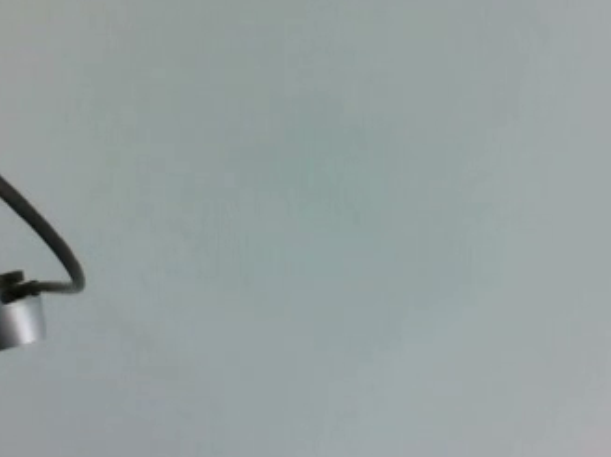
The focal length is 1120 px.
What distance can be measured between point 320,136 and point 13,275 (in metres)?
0.226

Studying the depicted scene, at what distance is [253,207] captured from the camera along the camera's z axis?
0.656 meters

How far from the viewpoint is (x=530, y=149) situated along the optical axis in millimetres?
617

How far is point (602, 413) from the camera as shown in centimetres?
62.0

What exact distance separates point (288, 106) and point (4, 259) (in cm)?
21.3

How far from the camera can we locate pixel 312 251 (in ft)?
2.133

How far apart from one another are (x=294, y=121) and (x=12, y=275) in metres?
0.224

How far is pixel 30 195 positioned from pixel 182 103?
0.114 m

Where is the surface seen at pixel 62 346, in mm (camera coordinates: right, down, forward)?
(-149, 72, 689)

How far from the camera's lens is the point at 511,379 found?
629 millimetres

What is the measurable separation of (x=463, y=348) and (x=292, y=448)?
118mm

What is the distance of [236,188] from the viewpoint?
65.8 centimetres

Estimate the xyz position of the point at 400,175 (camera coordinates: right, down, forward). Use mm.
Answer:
(53, -30, 635)

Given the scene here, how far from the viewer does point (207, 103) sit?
65.8 cm

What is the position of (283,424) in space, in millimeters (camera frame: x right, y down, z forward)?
(-13, 115, 662)

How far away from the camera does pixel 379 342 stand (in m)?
0.645

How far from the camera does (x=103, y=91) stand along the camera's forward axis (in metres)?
0.672

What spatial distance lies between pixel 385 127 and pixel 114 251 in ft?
0.593
